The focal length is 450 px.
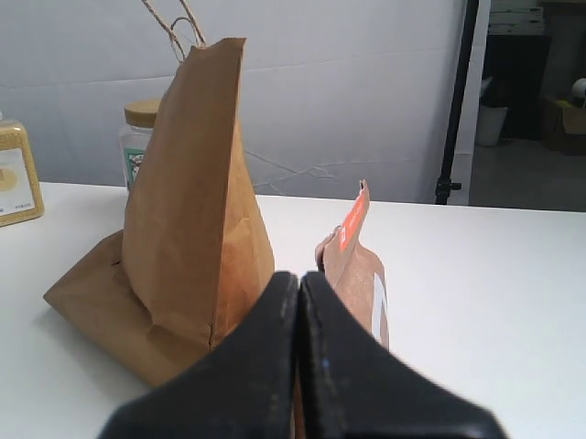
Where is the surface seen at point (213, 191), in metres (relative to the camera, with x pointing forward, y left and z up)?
(0.298, 0.052, 0.007)

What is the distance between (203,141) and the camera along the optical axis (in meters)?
0.300

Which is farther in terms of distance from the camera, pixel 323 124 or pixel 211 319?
pixel 323 124

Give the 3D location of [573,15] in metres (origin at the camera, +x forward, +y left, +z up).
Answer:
(3.153, -1.953, 1.295)

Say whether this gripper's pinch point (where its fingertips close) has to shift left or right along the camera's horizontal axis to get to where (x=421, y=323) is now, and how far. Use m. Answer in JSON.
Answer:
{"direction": "right", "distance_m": 0.124}

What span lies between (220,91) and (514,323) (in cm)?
35.7

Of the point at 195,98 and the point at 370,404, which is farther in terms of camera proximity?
the point at 195,98

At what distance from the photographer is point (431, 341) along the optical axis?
0.417 meters

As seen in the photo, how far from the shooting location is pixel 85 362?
15.14 inches

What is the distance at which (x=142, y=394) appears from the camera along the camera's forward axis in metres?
0.356

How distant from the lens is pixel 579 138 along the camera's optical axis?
10.135 ft

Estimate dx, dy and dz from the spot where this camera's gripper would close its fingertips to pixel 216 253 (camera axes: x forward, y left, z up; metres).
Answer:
(0.180, 0.052, -0.001)

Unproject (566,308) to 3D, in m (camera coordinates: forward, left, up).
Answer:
(0.464, -0.279, -0.109)

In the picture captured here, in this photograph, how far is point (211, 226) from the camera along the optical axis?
301 millimetres

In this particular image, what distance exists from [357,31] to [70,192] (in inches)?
22.45

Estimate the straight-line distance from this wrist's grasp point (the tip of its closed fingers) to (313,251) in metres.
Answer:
0.438

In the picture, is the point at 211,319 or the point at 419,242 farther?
the point at 419,242

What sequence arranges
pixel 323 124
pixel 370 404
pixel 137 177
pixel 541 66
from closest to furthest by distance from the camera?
pixel 370 404, pixel 137 177, pixel 323 124, pixel 541 66

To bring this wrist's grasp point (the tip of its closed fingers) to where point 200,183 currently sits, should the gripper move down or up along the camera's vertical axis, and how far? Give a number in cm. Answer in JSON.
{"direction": "up", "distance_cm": 4.6}

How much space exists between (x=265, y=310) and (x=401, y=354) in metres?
0.345

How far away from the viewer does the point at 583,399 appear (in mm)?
361

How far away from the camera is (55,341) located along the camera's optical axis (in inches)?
15.99

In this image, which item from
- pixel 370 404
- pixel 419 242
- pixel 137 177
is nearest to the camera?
pixel 370 404

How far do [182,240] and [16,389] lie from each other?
0.190m

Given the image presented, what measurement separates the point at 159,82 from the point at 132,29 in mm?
107

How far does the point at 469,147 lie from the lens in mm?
905

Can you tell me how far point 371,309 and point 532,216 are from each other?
472mm
